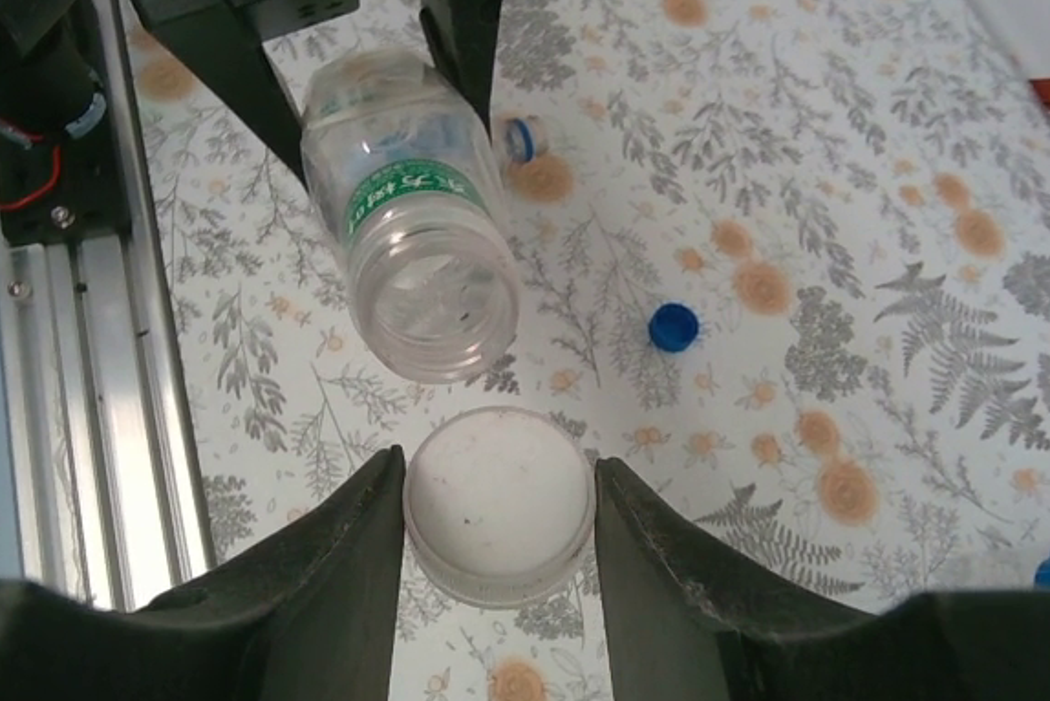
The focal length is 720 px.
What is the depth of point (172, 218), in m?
0.456
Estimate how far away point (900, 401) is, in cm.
48.2
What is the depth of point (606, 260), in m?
0.490
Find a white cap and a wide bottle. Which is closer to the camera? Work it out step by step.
White cap: at (498, 496), depth ≈ 14.7 cm
Wide bottle: at (412, 237), depth ≈ 17.0 cm
Compare the depths: 14.7 < 17.0
Closer: white cap
